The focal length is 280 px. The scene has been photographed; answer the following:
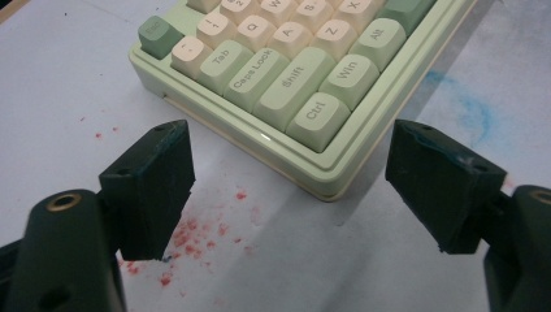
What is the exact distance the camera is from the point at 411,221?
0.371 ft

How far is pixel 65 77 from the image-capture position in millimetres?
216

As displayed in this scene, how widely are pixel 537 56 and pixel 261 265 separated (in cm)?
15.8

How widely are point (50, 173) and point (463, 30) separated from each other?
0.824ft

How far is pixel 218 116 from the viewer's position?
0.13m

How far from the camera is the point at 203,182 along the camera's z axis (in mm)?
144

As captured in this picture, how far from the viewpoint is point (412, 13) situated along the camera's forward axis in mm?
126

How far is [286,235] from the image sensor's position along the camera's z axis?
122 millimetres

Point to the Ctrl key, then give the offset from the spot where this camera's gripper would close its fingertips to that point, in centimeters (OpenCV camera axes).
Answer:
(315,113), offset (1.1, -1.2, 0.5)

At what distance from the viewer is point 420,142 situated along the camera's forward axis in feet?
0.28

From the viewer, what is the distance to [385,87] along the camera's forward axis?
0.387 feet

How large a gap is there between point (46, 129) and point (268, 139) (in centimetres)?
17.1

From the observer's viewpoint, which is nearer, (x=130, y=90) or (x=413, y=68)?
(x=413, y=68)

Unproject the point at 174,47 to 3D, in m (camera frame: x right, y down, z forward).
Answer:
(-0.051, -0.055, 0.141)

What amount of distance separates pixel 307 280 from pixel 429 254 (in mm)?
48

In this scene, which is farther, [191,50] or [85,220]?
[191,50]

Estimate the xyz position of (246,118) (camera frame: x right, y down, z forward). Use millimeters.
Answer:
(-13, -17, 125)
